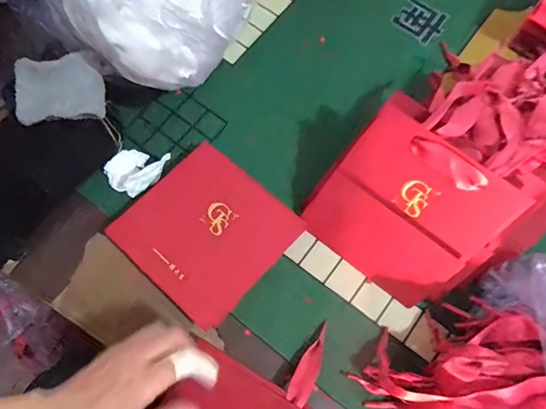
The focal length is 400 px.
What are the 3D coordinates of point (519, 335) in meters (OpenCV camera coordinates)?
(0.202, 0.113, 0.368)

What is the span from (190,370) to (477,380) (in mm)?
230

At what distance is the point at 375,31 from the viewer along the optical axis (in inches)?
21.03

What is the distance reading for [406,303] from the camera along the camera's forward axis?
41.2 cm

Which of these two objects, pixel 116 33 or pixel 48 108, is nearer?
pixel 116 33

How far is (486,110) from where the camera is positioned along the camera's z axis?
1.367 feet

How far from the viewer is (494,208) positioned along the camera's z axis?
1.210 ft

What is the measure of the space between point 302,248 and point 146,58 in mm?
234

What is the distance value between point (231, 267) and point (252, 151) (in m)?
0.142

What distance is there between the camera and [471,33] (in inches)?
21.91

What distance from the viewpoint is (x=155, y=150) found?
17.04 inches

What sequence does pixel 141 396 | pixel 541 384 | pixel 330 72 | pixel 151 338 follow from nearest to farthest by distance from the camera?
pixel 141 396
pixel 151 338
pixel 541 384
pixel 330 72

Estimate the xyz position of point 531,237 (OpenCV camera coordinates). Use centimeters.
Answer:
(23.7, 3.4, 42.4)

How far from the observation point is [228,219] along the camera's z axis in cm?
39.2

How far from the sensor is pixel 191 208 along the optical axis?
39.0cm

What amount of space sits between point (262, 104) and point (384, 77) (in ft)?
0.485

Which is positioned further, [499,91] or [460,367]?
[499,91]

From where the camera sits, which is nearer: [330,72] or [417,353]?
[417,353]

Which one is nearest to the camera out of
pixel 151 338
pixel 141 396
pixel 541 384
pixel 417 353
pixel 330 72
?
pixel 141 396

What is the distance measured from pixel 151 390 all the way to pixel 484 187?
1.024 ft

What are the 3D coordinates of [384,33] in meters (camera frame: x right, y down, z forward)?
(0.127, -0.204, 0.535)

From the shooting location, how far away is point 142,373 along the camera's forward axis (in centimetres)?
26.6

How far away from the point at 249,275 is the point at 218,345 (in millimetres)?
76
